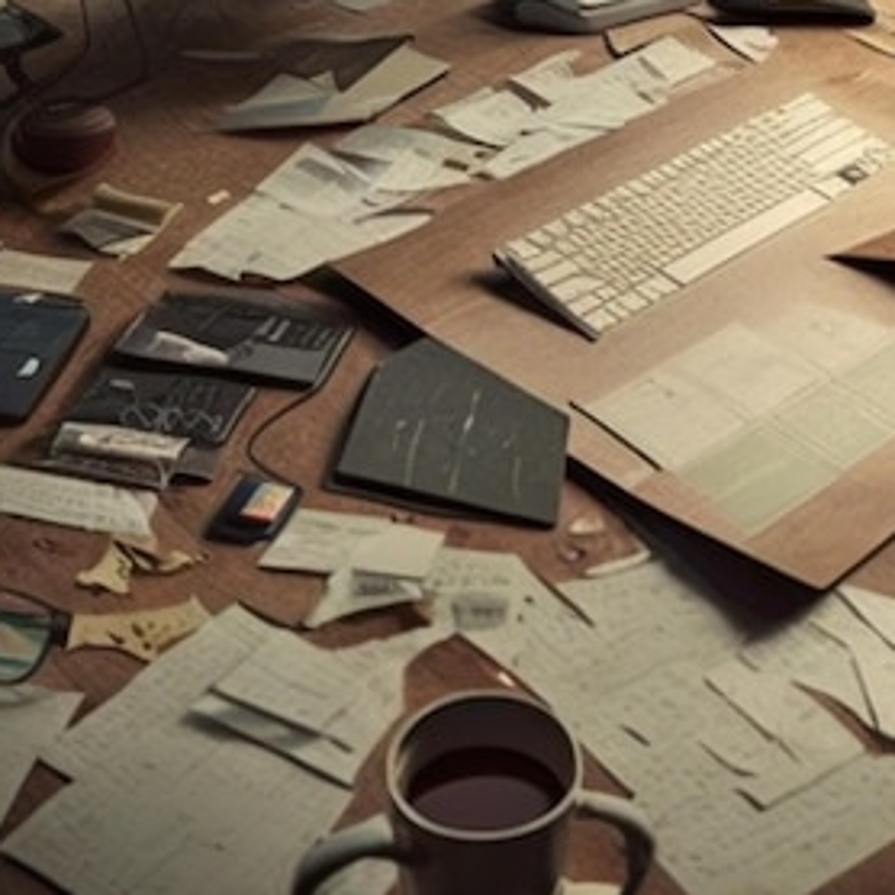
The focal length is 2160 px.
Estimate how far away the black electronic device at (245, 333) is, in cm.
142.1
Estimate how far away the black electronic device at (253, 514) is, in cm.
127.2
